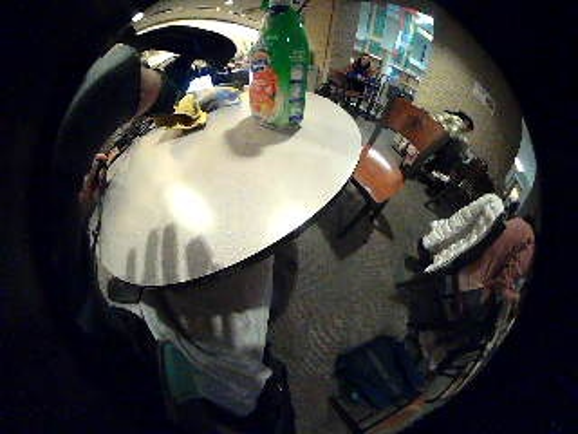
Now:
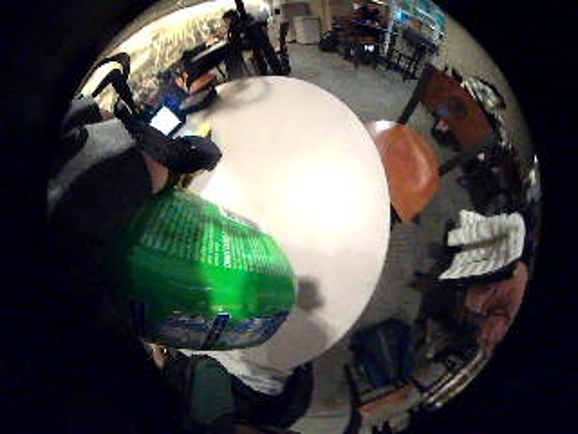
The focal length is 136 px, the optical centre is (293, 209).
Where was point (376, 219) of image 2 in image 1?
[349, 129]
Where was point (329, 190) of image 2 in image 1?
[320, 117]
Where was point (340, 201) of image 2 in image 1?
[326, 120]
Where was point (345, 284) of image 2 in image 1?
[337, 144]
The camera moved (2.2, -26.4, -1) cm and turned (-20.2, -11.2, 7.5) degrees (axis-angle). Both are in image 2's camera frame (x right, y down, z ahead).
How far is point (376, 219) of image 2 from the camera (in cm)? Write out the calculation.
Same point in image 1: (349, 129)
Lens distortion: too large to triangulate
Depth ≈ 15.7 cm
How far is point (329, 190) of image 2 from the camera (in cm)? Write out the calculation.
Same point in image 1: (320, 117)
Lens distortion: too large to triangulate
Depth ≈ 17.3 cm
